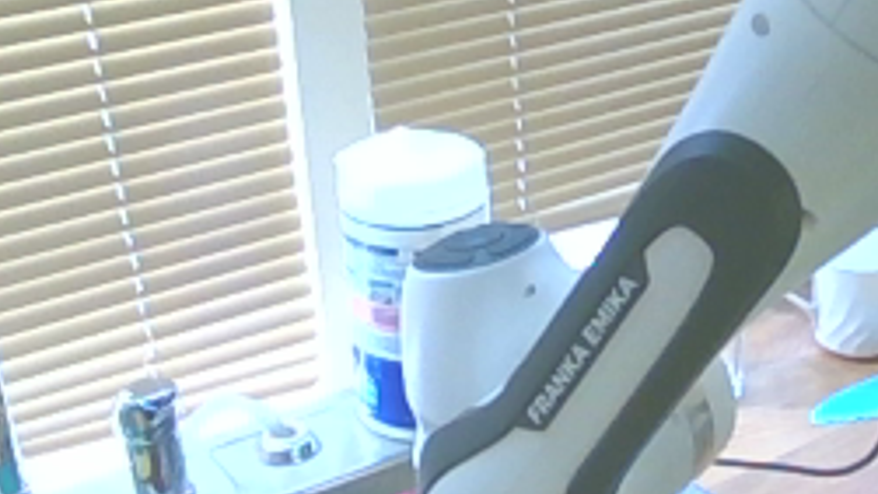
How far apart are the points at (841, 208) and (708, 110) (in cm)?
6.2
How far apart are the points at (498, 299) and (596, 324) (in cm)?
14.5
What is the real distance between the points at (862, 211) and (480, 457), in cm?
19.4
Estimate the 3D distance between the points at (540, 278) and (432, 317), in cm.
5.9
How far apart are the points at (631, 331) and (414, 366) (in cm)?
20.2
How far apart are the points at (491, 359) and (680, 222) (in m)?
0.202
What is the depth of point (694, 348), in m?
0.535
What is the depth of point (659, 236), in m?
0.530
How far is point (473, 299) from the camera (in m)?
0.692
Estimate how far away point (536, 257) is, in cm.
70.6
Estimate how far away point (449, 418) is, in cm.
71.8
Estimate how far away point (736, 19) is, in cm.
54.0
